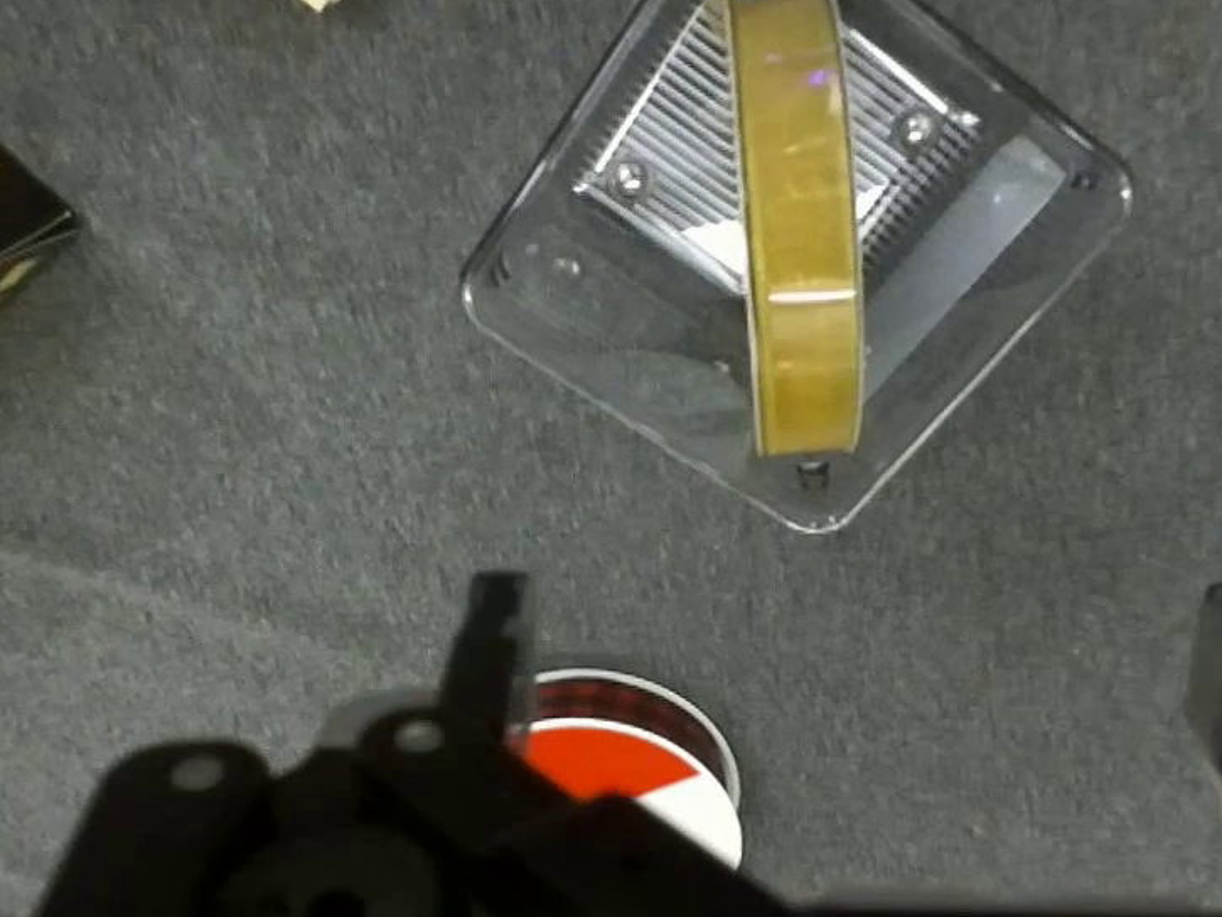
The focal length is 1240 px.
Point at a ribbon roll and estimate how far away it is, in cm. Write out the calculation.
Pixel: (804, 219)
Opposite edges: (743, 230), (856, 222)
Size in the image = √((856 - 743)² + (230 - 222)²) = 113 px
Physical size ≈ 1.9 cm
Distance = focal length × physical size / size in the image = 1240 × 1.9 / 113 = 20.8 cm
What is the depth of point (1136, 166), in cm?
30.5
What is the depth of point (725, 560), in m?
0.38
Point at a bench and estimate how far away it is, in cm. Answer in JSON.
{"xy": [209, 437], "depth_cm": 36.8}
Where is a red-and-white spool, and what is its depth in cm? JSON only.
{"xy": [622, 759], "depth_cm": 38.6}
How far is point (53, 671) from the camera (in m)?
0.42
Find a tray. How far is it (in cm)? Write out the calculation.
Pixel: (597, 321)
Opposite edges: (631, 427), (944, 22)
Size in the image = √((944 - 631)² + (427 - 22)²) = 512 px
Physical size ≈ 13.2 cm
Distance = focal length × physical size / size in the image = 1240 × 13.2 / 512 = 32.0 cm
